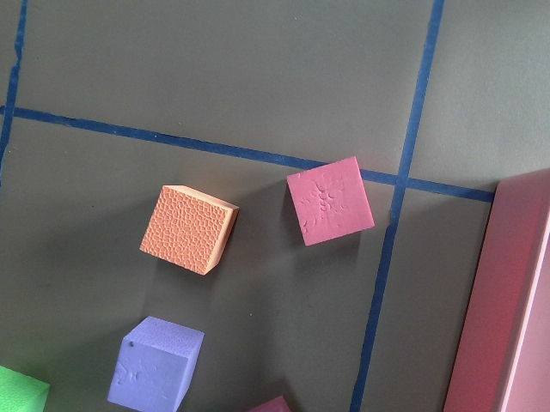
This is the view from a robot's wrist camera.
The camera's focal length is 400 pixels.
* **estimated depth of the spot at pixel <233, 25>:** 386 millimetres
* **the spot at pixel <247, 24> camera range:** 385 millimetres
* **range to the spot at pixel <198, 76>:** 390 millimetres
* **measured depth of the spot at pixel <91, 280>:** 404 millimetres
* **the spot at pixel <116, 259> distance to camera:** 402 millimetres
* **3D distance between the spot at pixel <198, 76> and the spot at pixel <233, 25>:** 60 millimetres
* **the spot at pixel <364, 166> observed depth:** 384 millimetres
